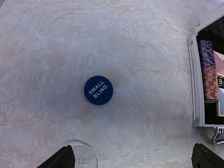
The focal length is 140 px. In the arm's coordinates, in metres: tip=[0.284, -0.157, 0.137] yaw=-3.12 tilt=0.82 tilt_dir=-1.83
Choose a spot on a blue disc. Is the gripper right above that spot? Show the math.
Blue disc: at (98, 90)
Going straight down, the gripper lands at: (108, 142)
Error right in the picture ≈ -0.017 m
Error up in the picture ≈ 0.083 m
Picture right, in the arm's axes = (cos(yaw), sin(yaw)) = (cos(-3.12), sin(-3.12)) = (-1.000, -0.022)
Picture up, in the arm's axes = (-sin(yaw), cos(yaw)) = (0.022, -1.000)
Move = error right * picture right + error up * picture up = -0.017 * (-1.000, -0.022) + 0.083 * (0.022, -1.000) = (0.019, -0.083) m
Target = tip + move = (0.284, -0.157) + (0.019, -0.083) = (0.303, -0.240) m
Distance to move = sqrt(0.019^2 + (-0.083)^2) = 0.085 m
Lined up (within 0.02 m)? 0.085 >= 0.02, so no
